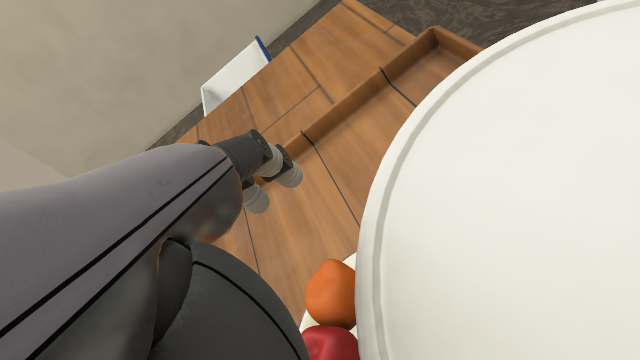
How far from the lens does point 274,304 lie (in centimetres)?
8.2

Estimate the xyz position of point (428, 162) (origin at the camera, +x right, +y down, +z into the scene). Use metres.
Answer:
(0.035, -0.006, 0.130)

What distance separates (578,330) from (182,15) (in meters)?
3.23

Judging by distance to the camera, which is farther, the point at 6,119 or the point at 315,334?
the point at 6,119

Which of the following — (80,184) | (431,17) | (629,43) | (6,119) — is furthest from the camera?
(6,119)

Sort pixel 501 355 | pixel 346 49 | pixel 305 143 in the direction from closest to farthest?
pixel 501 355
pixel 305 143
pixel 346 49

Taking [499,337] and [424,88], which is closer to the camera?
[499,337]

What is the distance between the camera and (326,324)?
24.2cm

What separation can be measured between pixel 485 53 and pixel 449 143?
0.04m

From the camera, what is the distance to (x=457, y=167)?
0.412 ft

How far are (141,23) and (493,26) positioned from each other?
2352 mm

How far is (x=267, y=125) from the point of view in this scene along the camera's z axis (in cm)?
61.8

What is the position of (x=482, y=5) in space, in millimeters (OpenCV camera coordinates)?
(779, -837, 1903)

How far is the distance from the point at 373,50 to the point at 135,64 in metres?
2.90

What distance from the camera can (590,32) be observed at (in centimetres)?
14.6

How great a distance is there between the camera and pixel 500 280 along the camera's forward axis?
0.10 m

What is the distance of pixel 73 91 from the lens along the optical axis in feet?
9.73

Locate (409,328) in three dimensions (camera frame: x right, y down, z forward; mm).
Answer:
(23, 38, 100)

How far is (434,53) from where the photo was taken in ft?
1.54

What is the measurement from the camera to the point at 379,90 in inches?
18.97

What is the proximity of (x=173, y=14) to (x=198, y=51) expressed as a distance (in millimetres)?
307

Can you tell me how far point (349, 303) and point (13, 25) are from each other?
333.0 cm

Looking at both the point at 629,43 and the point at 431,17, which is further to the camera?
the point at 431,17
